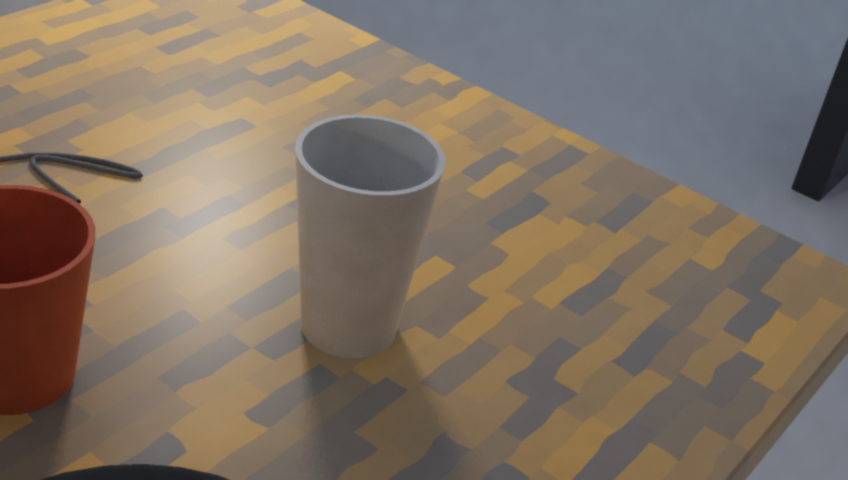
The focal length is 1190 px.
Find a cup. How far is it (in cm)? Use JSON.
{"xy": [361, 227], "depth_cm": 55.3}
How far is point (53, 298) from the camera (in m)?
0.510
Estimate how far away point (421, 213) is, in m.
0.564
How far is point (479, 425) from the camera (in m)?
0.584
